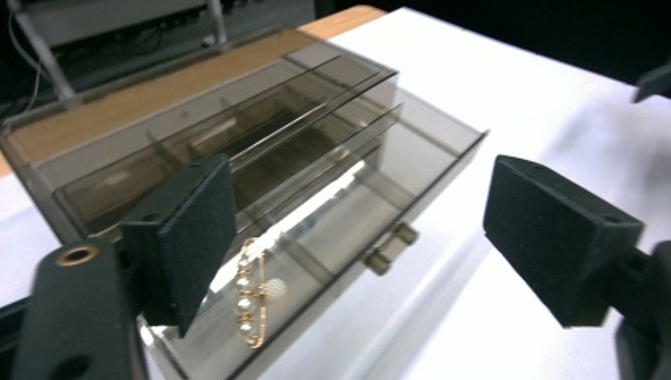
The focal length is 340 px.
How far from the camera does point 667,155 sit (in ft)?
1.233

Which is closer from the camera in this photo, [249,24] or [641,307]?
[641,307]

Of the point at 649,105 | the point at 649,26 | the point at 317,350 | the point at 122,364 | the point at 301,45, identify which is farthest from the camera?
the point at 649,26

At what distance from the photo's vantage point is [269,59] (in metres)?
0.319

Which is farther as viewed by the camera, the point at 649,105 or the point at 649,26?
the point at 649,26

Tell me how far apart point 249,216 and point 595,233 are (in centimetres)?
16.1

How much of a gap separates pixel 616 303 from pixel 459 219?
237mm

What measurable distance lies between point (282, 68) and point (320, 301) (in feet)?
0.810

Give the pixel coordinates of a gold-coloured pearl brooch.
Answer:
[253, 293]

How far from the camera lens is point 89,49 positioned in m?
1.785

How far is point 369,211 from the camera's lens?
0.981ft

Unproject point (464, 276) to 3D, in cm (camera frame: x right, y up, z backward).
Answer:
(10.0, -6.7, -26.3)

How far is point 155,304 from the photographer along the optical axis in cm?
7.6

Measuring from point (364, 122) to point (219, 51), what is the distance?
0.438 feet

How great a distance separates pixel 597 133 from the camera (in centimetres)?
40.0

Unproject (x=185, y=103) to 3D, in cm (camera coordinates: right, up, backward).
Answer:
(-11.9, 6.9, -27.5)

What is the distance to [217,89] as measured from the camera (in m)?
0.291

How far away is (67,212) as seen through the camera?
0.160 m
